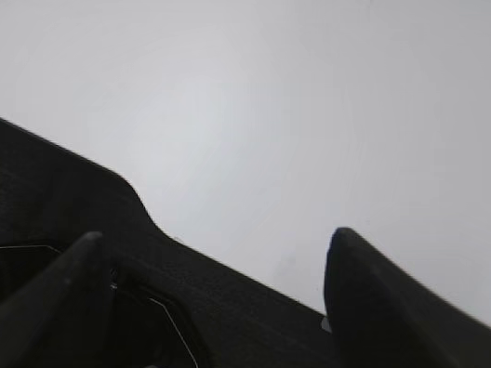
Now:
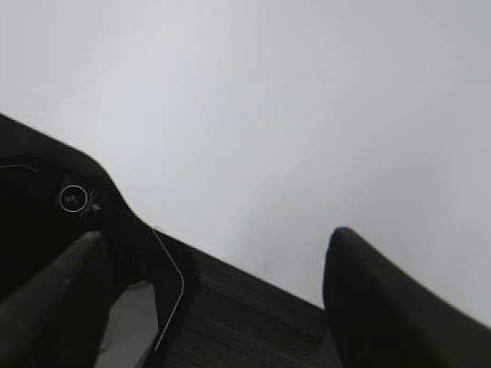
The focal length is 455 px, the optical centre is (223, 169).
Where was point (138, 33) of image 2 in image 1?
[167, 76]
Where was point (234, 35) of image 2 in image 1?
[247, 77]
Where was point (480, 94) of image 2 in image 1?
[465, 123]
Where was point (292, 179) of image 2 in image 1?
[300, 196]
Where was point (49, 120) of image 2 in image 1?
[88, 145]
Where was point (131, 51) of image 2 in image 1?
[161, 90]
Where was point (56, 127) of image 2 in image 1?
[93, 151]
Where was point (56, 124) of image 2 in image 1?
[93, 148]
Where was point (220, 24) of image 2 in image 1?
[236, 69]
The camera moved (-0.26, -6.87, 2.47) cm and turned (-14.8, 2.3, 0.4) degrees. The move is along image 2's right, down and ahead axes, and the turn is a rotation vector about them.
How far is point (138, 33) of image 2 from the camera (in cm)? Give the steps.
Match in image 1: (167, 76)
Lens distortion: small
Corrected for the turn = (167, 76) rotated by (14.8, -2.3, -0.4) degrees = (141, -57)
Parallax in y = -57 - 33 = -90 px
Pixels from centre = -57 - 169 = -226 px
Depth = (focal length * move down - pixels from centre * move ahead) / parallax = (455 * (-6.87) - (-226) * 2.47) / (-90) = (-3125.85 - (-558.22)) / (-90) = -2567.63 / (-90) = 28.5 cm
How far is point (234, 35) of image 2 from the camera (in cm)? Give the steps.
Match in image 1: (247, 77)
Lens distortion: small
Corrected for the turn = (247, 77) rotated by (14.8, -2.3, -0.4) degrees = (229, -55)
Parallax in y = -55 - 35 = -90 px
Pixels from centre = -55 - 169 = -224 px
Depth = (focal length * move down - pixels from centre * move ahead) / parallax = (455 * (-6.87) - (-224) * 2.47) / (-90) = (-3125.85 - (-553.28)) / (-90) = -2572.57 / (-90) = 28.6 cm
